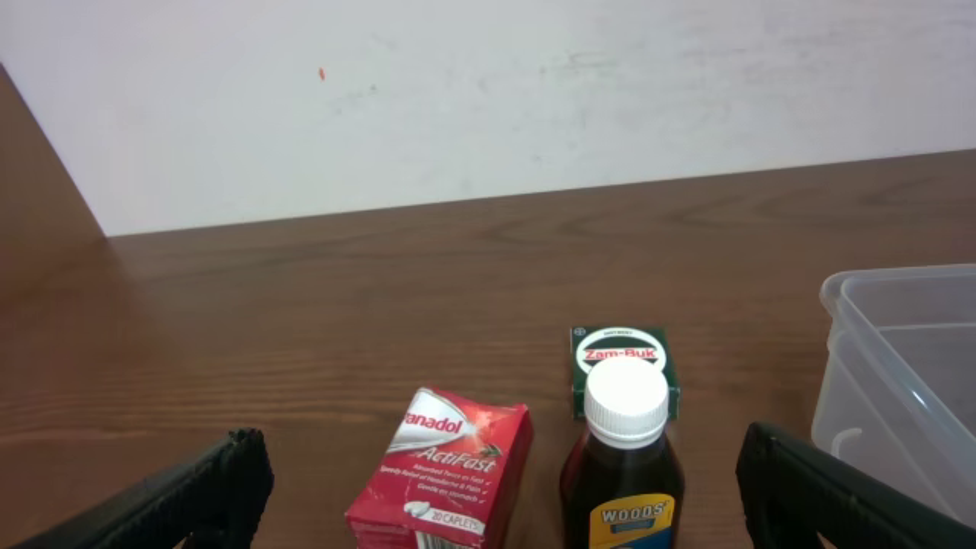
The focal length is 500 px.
In this image, is the white cap narrower than 2.6 inches?
A: Yes
B: No
A

Which one is more distant from the lens: the green Zam-Buk box at pixel (598, 343) or the red Panadol box at pixel (435, 502)?
A: the red Panadol box
B: the green Zam-Buk box
B

From the camera, how far is the white cap?
A: 12.3 inches
B: 6.9 inches
B

